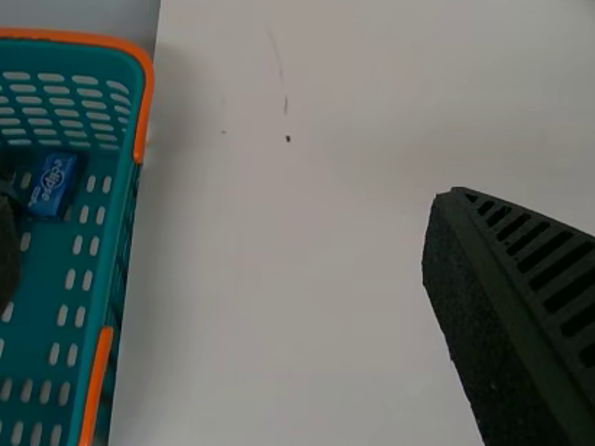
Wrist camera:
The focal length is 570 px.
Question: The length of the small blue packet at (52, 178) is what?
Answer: About 7.6 centimeters, I think.

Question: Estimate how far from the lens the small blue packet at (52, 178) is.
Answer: It's about 60.2 centimeters away.

